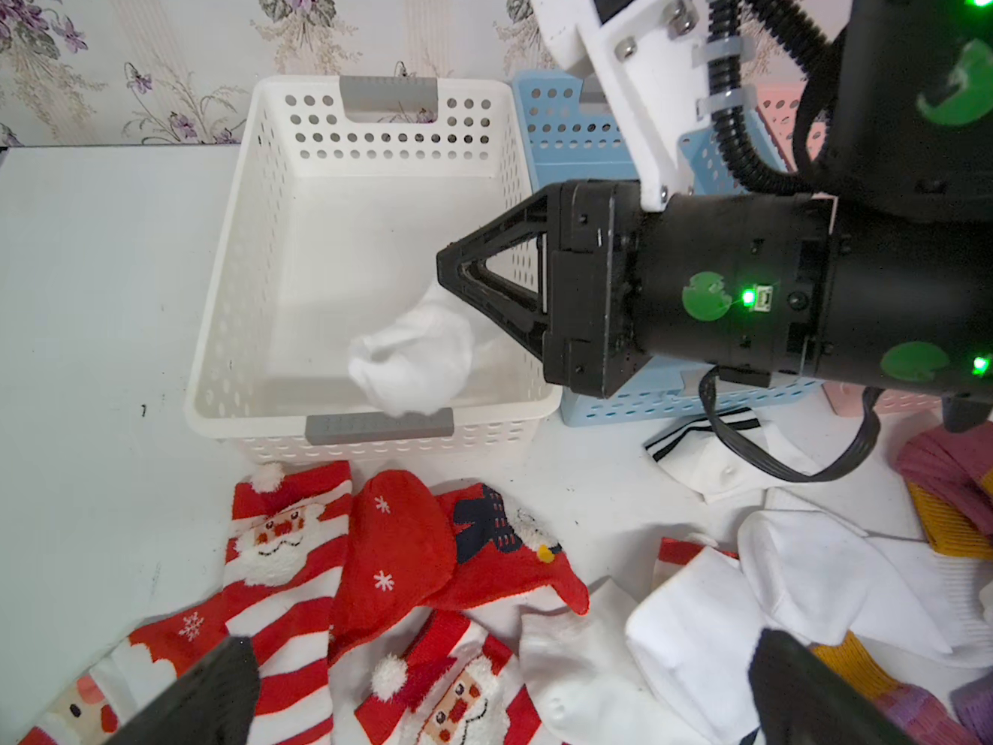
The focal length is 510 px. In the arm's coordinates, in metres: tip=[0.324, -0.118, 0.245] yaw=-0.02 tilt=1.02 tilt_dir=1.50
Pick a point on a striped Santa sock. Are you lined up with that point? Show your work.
Striped Santa sock: pixel (448, 719)
Where the gripper would land if lowered vertically: (476, 687)
Offset right in the picture ≈ -0.015 m
Offset up in the picture ≈ -0.014 m
Picture right, in the arm's axes = (cos(yaw), sin(yaw)) = (cos(-0.02), sin(-0.02)) = (1.000, -0.020)
Picture up, in the arm's axes = (-sin(yaw), cos(yaw)) = (0.020, 1.000)
Move = offset right × picture right + offset up × picture up = -0.015 × (1.000, -0.020) + (-0.014) × (0.020, 1.000) = (-0.015, -0.014) m
Goal = tip + move = (0.324, -0.118) + (-0.015, -0.014) = (0.309, -0.132) m
Length of the move = √((-0.015)² + (-0.014)²) = 0.021 m
Lined up (within 0.02 m)? 0.021 ≥ 0.02, so no
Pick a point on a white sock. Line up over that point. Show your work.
White sock: pixel (599, 707)
Where the gripper would land if lowered vertically: (476, 687)
Offset right in the picture ≈ 0.068 m
Offset up in the picture ≈ -0.010 m
Picture right, in the arm's axes = (cos(yaw), sin(yaw)) = (cos(-0.02), sin(-0.02)) = (1.000, -0.020)
Picture up, in the arm's axes = (-sin(yaw), cos(yaw)) = (0.020, 1.000)
Move = offset right × picture right + offset up × picture up = 0.068 × (1.000, -0.020) + (-0.010) × (0.020, 1.000) = (0.068, -0.011) m
Goal = tip + move = (0.324, -0.118) + (0.068, -0.011) = (0.392, -0.129) m
Length of the move = √(0.068² + (-0.011)²) = 0.069 m
Lined up to begin with (within 0.02 m)? 0.069 ≥ 0.02, so no
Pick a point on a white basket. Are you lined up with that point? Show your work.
White basket: pixel (348, 206)
Where the gripper would land if lowered vertically: (476, 687)
Offset right in the picture ≈ -0.125 m
Offset up in the picture ≈ 0.354 m
Picture right, in the arm's axes = (cos(yaw), sin(yaw)) = (cos(-0.02), sin(-0.02)) = (1.000, -0.020)
Picture up, in the arm's axes = (-sin(yaw), cos(yaw)) = (0.020, 1.000)
Move = offset right × picture right + offset up × picture up = -0.125 × (1.000, -0.020) + 0.354 × (0.020, 1.000) = (-0.118, 0.356) m
Goal = tip + move = (0.324, -0.118) + (-0.118, 0.356) = (0.206, 0.238) m
Length of the move = √((-0.118)² + 0.356²) = 0.375 m
Lined up (within 0.02 m)? 0.375 ≥ 0.02, so no
